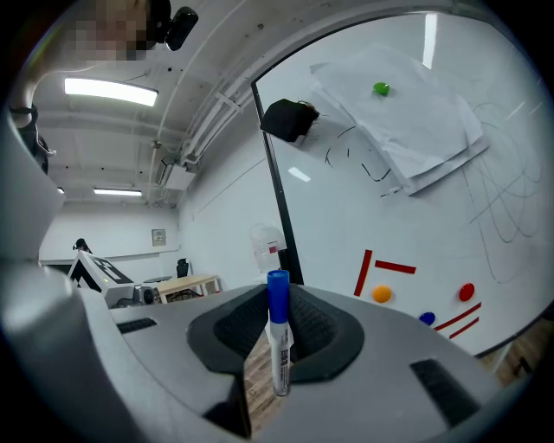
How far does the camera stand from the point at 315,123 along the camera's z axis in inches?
8.66

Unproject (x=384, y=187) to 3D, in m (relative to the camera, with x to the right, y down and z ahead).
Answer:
(0.157, -0.048, 0.159)

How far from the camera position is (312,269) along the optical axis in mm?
228

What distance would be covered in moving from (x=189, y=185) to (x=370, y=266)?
4.27m

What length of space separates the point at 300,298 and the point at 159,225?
5.36 metres

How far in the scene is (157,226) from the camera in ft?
11.40

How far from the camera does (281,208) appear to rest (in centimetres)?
26.8

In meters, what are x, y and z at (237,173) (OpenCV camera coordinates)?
(-0.627, -0.707, 1.881)

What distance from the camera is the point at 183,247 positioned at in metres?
3.67

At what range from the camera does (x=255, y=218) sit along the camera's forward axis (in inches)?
63.89

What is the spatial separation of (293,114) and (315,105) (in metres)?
0.08

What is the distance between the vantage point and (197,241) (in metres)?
2.85

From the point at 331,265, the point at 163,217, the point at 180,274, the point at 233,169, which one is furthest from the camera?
the point at 163,217

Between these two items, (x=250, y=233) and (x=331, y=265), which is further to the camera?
(x=250, y=233)

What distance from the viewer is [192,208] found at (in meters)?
3.06

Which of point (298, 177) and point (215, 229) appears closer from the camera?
point (298, 177)

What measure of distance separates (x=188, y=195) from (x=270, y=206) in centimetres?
317.0
